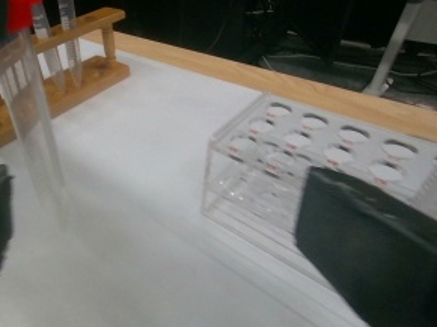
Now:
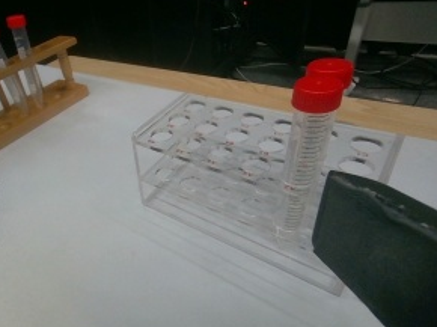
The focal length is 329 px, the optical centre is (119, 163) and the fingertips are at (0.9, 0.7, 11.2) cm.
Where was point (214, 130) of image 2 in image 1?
[307, 142]
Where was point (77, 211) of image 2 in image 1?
[125, 213]
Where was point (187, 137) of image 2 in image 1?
[274, 148]
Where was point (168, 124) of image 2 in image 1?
[249, 129]
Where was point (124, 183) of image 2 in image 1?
[177, 185]
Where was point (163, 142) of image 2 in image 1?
[247, 151]
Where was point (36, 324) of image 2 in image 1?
out of view
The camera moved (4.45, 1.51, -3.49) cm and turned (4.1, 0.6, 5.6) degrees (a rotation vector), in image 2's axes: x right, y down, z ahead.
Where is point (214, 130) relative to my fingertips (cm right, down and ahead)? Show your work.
In image 1: (307, 142)
Lens distortion: small
Without the rotation = (307, 142) rotated by (-4.1, -0.6, -5.6) degrees = (300, 148)
Disparity in x = 300 - 214 = 86 px
Pixels from centre = 300 - 119 = 181 px
Depth = (focal length * move right - pixels from centre * move ahead) / disparity = (329 * 4.45 - 181 * (-3.49)) / 86 = (1464.05 - (-631.69)) / 86 = 2095.74 / 86 = 24.4 cm
Right of the camera = (x - centre x) * depth / focal length = (214 - 119) * 24.4 / 329 = 7.0 cm
Down from the camera = (y - centre y) * depth / focal length = (130 - 163) * 24.4 / 329 = -2.4 cm
Offset = (right, down, depth) - fingertips = (7.0, -2.4, 24.4) - (0.9, 0.7, 11.2) = (6.1, -3.1, 13.2) cm
Is that point where the fingertips would close? no
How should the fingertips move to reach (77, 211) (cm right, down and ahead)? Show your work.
In image 1: (125, 213)
Lens distortion: small
Without the rotation = (125, 213) rotated by (-4.1, -0.6, -5.6) degrees = (128, 237)
Disparity in x = 128 - 77 = 51 px
Pixels from centre = 128 - 119 = 9 px
Depth = (focal length * move right - pixels from centre * move ahead) / disparity = (329 * 4.45 - 9 * (-3.49)) / 51 = (1464.05 - (-31.41)) / 51 = 1495.46 / 51 = 29.3 cm
Right of the camera = (x - centre x) * depth / focal length = (77 - 119) * 29.3 / 329 = -3.7 cm
Down from the camera = (y - centre y) * depth / focal length = (211 - 163) * 29.3 / 329 = 4.3 cm
Offset = (right, down, depth) - fingertips = (-3.7, 4.3, 29.3) - (0.9, 0.7, 11.2) = (-4.6, 3.6, 18.1) cm
Is that point where the fingertips would close? no
